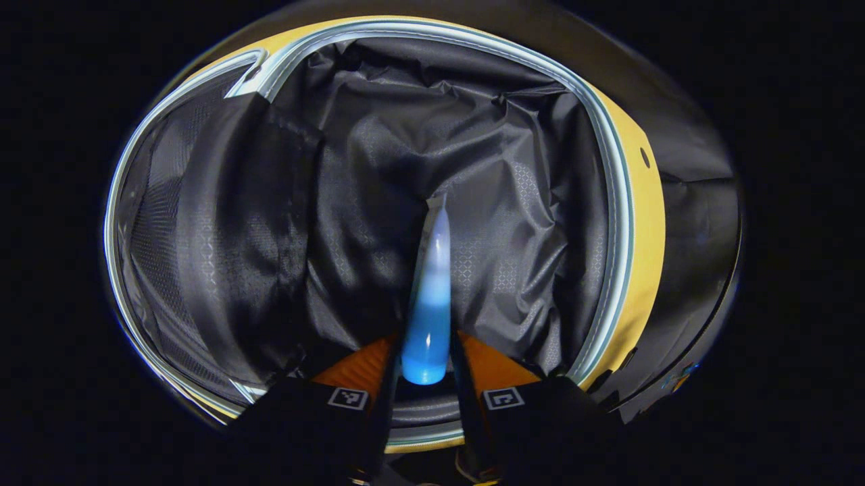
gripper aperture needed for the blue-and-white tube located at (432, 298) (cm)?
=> It's about 2.0cm across.
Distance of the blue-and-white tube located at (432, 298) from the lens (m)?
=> The camera is 0.106m from the blue-and-white tube located at (432, 298).
